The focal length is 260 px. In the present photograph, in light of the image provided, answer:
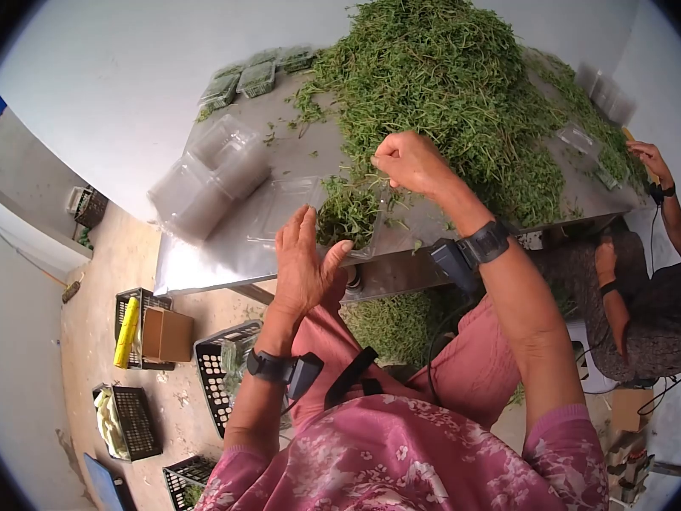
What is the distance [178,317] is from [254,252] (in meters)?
1.08

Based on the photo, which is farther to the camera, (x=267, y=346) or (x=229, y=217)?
(x=229, y=217)

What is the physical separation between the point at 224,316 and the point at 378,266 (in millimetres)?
846

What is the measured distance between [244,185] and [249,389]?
35.3cm

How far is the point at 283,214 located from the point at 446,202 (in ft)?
1.01

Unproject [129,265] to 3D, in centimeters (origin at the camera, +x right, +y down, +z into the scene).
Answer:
(-175.4, 6.3, 164.2)

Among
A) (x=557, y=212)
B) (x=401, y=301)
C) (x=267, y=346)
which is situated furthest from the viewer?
(x=401, y=301)

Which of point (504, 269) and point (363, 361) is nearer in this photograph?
point (504, 269)

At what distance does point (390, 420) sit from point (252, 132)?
484 millimetres

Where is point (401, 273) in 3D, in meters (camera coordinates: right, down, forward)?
(0.243, 0.070, 1.025)

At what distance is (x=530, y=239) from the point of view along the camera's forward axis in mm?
977

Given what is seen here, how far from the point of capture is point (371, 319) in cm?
112.8

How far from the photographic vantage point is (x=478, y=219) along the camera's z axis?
247 millimetres

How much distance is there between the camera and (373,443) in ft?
0.77

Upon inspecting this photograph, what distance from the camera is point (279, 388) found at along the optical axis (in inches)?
12.50

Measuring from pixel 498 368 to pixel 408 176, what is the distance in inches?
11.29

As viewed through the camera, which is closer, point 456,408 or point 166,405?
point 456,408

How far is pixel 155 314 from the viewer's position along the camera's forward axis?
108.0 cm

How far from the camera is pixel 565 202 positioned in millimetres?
382

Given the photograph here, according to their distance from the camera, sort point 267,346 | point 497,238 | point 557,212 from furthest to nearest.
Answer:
point 557,212
point 267,346
point 497,238

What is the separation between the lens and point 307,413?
0.43 m

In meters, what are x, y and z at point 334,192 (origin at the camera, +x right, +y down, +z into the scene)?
(-0.010, -0.102, 0.414)

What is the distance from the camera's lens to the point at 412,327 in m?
1.04
